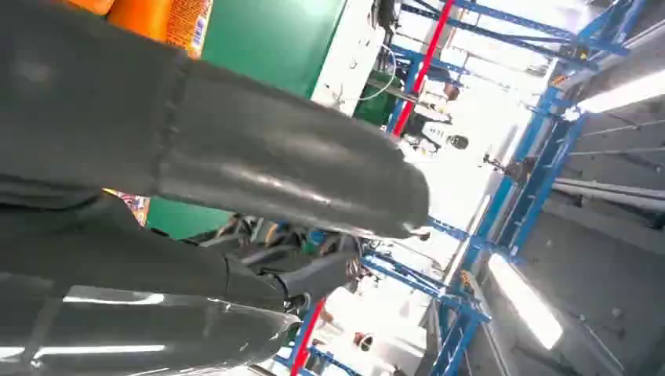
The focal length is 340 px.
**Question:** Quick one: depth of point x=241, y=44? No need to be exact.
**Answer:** about 0.53 m

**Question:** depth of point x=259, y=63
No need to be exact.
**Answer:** about 0.59 m

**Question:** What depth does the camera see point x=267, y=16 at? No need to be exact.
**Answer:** about 0.56 m

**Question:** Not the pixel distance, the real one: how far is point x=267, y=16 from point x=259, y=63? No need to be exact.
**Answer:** about 0.08 m

